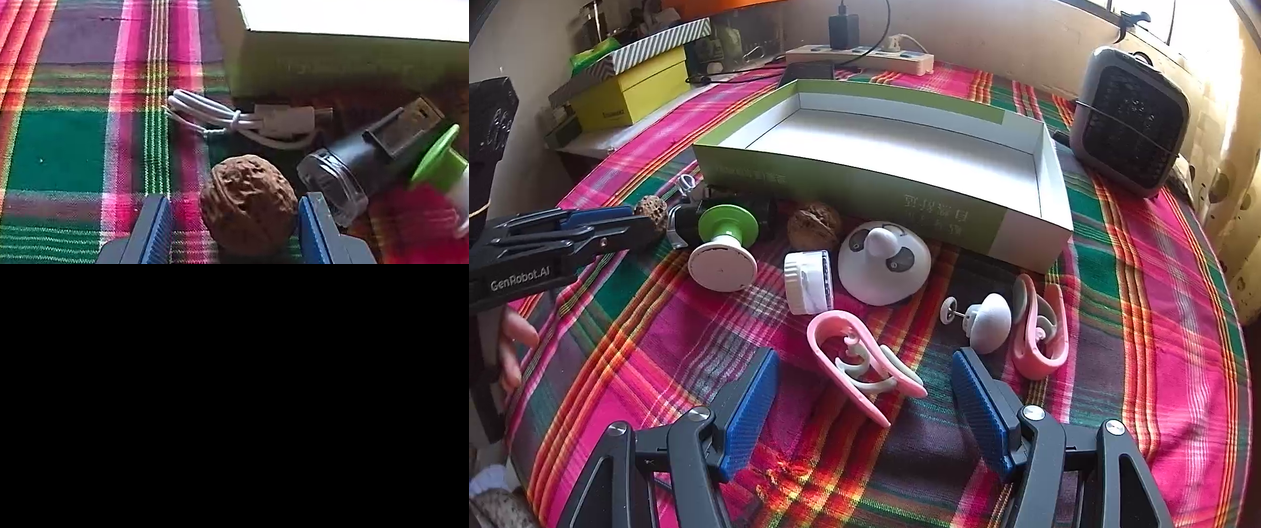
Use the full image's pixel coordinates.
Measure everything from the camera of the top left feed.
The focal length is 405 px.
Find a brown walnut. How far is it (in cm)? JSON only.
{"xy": [248, 213], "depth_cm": 11.3}
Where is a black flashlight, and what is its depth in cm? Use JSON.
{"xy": [366, 158], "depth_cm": 13.3}
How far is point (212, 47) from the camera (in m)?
0.188
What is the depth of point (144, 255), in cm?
9.0
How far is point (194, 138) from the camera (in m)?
0.153
